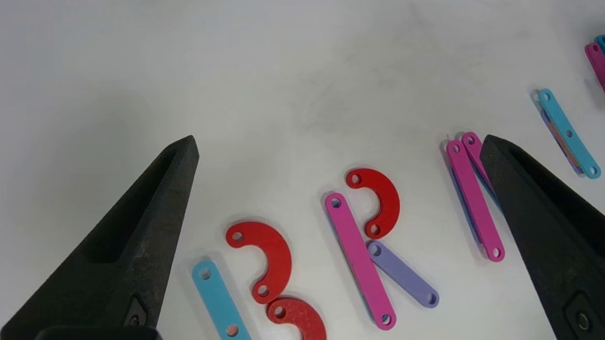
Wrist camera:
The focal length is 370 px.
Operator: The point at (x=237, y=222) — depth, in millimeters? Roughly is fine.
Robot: roughly 322mm
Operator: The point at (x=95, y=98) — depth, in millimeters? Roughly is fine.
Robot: roughly 317mm
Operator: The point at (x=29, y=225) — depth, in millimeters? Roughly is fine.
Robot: roughly 288mm
